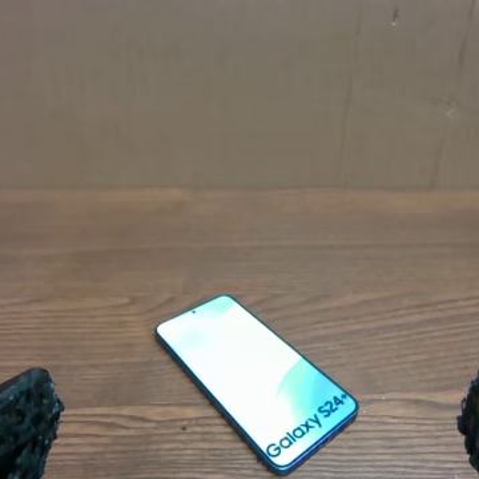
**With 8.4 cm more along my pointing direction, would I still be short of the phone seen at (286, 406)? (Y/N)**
Y.

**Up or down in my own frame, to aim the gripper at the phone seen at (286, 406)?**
Down.

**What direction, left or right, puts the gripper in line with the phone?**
right

